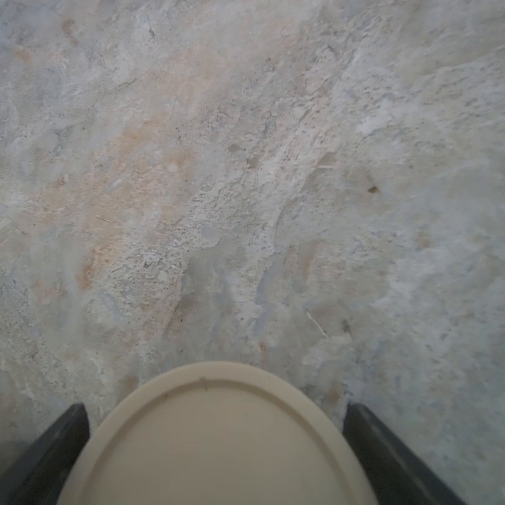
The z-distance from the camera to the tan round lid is 8 cm.
